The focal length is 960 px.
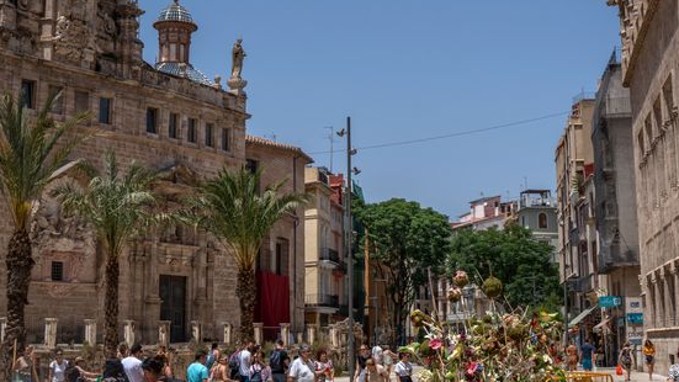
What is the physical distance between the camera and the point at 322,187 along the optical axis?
67.9 metres

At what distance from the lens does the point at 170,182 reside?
4522 centimetres

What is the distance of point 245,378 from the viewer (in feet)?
69.2

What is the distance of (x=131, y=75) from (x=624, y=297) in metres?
24.6

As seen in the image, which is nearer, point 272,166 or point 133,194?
point 133,194

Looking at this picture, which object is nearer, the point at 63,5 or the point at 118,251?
the point at 118,251

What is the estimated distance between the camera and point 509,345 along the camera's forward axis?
982cm

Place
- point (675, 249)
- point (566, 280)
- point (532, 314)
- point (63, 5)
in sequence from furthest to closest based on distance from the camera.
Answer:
1. point (566, 280)
2. point (63, 5)
3. point (675, 249)
4. point (532, 314)

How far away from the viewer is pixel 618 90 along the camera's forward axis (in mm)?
45364

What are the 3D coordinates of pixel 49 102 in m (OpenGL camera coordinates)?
(-8.77, 2.70, -29.54)

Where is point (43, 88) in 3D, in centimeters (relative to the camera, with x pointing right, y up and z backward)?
(-1233, 433, -4063)

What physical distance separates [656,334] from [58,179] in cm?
2452

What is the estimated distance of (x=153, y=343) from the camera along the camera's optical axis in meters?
43.7

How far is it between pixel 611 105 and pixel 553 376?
36206 mm

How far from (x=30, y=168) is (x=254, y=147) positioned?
3184 centimetres

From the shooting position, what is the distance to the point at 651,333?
109 ft

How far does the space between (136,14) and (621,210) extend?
80.1 ft

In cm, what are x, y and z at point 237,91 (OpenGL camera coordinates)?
(-545, 532, -5142)

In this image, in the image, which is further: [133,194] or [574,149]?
[574,149]

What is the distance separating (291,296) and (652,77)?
3058 cm

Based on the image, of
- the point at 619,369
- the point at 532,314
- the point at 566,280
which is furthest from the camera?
the point at 566,280

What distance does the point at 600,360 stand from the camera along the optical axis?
51.9m

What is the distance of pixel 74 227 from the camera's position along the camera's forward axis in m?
40.8
